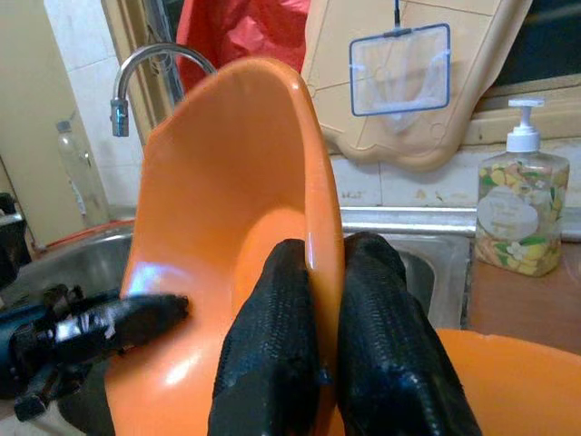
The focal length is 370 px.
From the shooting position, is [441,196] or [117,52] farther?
[117,52]

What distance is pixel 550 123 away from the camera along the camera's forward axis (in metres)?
0.45

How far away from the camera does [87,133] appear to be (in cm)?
91.4

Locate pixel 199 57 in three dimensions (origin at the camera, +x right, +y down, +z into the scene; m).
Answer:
(-0.141, -0.246, 0.572)

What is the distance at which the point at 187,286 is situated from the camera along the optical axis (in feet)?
0.78

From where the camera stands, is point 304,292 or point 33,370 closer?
point 304,292

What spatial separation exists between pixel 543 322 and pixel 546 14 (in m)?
0.39

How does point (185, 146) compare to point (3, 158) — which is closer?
point (185, 146)

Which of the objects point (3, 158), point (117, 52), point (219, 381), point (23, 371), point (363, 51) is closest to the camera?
point (219, 381)

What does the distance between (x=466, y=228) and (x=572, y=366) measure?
11.33 inches

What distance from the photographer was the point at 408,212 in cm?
55.1

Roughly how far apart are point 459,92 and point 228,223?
1.284ft

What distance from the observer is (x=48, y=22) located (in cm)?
84.0

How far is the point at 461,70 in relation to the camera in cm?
46.3

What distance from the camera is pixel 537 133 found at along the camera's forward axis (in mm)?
368

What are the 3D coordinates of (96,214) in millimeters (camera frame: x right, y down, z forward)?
(-495, 1, 938)

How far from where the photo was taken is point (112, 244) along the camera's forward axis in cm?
78.0

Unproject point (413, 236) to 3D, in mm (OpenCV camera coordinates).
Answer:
(175, 31, 513)

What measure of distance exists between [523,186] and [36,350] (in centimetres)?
42.1

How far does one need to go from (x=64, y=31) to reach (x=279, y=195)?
0.93 meters

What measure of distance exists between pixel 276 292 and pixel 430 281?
1.274 ft

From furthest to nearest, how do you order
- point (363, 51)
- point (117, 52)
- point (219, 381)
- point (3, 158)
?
point (3, 158)
point (117, 52)
point (363, 51)
point (219, 381)

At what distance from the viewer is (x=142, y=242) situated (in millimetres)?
241
